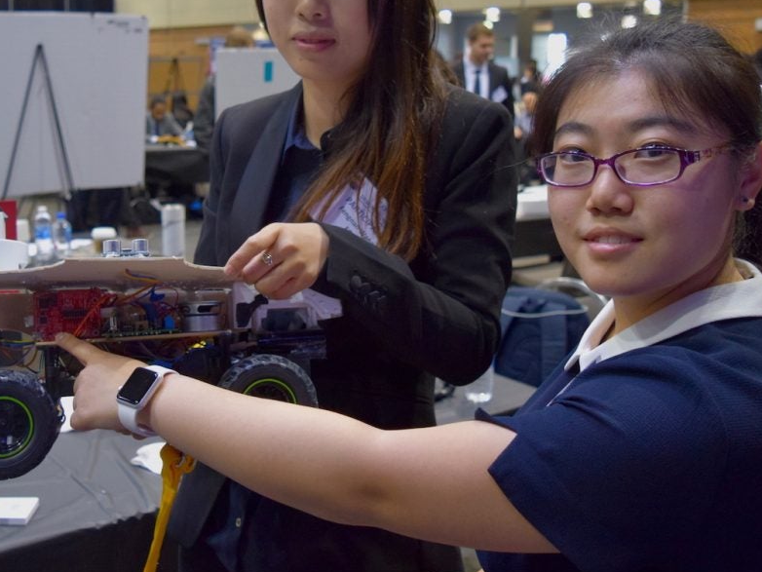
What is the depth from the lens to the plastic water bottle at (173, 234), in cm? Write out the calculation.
Edges: (172, 203), (173, 257)
True span across the line of sight ≈ 18.0 cm
Span in the image = √((173 - 172)² + (257 - 203)²) = 54 px
Focal length ≈ 870 px
Distance from the camera = focal length · true span / span in the image = 870 · 18.0 / 54 = 290.0 cm
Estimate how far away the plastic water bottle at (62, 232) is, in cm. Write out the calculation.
Edges: (60, 211), (65, 258)
True span across the line of sight ≈ 18.4 cm
Span in the image = √((65 - 60)² + (258 - 211)²) = 47 px
Distance from the camera = focal length · true span / span in the image = 870 · 18.4 / 47 = 340.6 cm
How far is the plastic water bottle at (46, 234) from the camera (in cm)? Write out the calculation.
Edges: (41, 204), (46, 262)
True span across the line of sight ≈ 22.6 cm
Span in the image = √((46 - 41)² + (262 - 204)²) = 58 px
Distance from the camera = focal length · true span / span in the image = 870 · 22.6 / 58 = 339.0 cm
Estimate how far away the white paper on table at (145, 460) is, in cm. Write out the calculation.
Edges: (130, 461), (162, 461)
True span across the line of sight ≈ 6.2 cm
Span in the image = 162 - 130 = 32 px
Distance from the camera = focal length · true span / span in the image = 870 · 6.2 / 32 = 168.6 cm
